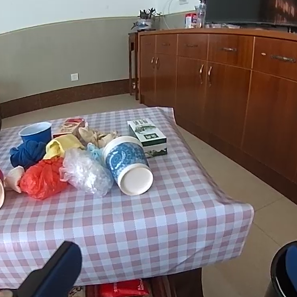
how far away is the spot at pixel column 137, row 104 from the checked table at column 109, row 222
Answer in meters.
~2.34 m
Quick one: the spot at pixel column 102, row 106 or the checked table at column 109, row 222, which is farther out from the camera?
I think the spot at pixel column 102, row 106.
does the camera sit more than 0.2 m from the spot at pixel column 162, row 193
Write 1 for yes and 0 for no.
1
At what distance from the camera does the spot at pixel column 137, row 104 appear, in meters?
2.60 m or so.
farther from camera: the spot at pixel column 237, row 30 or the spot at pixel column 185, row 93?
That would be the spot at pixel column 185, row 93.
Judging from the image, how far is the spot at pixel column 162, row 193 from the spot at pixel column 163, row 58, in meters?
1.77 m or so.
